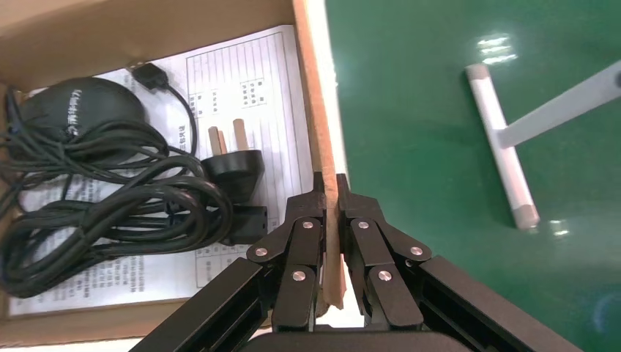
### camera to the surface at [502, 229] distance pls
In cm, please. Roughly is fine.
88

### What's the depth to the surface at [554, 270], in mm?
862

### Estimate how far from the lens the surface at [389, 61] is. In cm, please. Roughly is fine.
95

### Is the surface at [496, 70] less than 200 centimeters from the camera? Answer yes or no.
yes

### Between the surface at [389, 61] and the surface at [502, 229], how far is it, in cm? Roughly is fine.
58

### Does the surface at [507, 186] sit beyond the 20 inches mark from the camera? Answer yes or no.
yes

